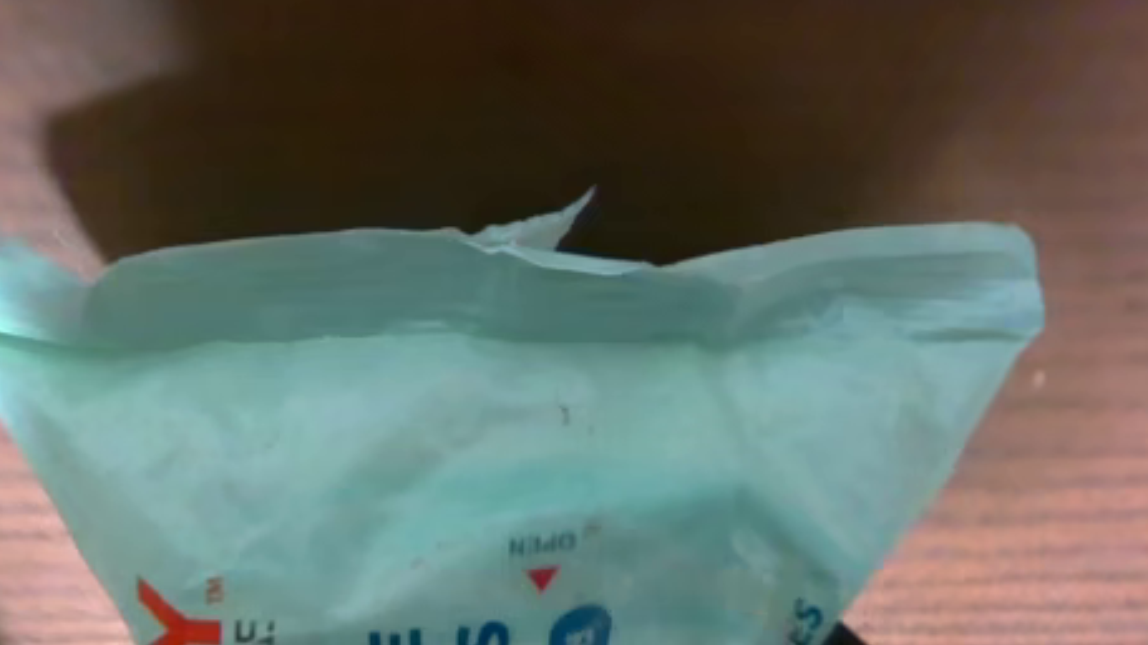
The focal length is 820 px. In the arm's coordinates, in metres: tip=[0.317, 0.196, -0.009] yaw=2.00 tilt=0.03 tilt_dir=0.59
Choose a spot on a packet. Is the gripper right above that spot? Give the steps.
Packet: pixel (507, 449)
Going straight down, the gripper lands at: (471, 564)
Error right in the image ≈ 0.003 m
Error up in the image ≈ 0.034 m
Image right, in the arm's axes = (cos(yaw), sin(yaw)) = (cos(2.00), sin(2.00)) = (-0.416, 0.909)
Image up, in the arm's axes = (-sin(yaw), cos(yaw)) = (-0.909, -0.416)
Move = error right × image right + error up × image up = 0.003 × (-0.416, 0.909) + 0.034 × (-0.909, -0.416) = (-0.032, -0.011) m
New position = tip + move = (0.317, 0.196) + (-0.032, -0.011) = (0.285, 0.185) m
Length of the move = √((-0.032)² + (-0.011)²) = 0.034 m
Lined up (within 0.02 m)? 0.034 ≥ 0.02, so no
